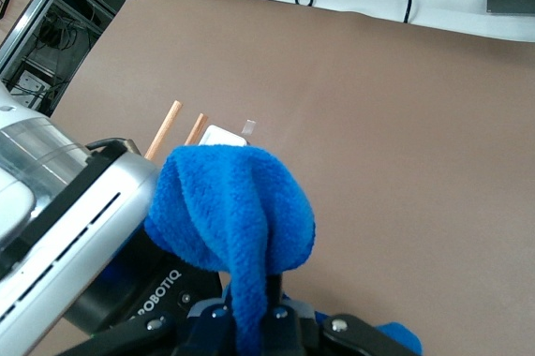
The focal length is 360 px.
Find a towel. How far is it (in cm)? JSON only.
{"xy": [230, 210], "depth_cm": 12.0}
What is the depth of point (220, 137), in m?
0.733
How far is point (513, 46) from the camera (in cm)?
53.8
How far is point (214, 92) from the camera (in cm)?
78.8
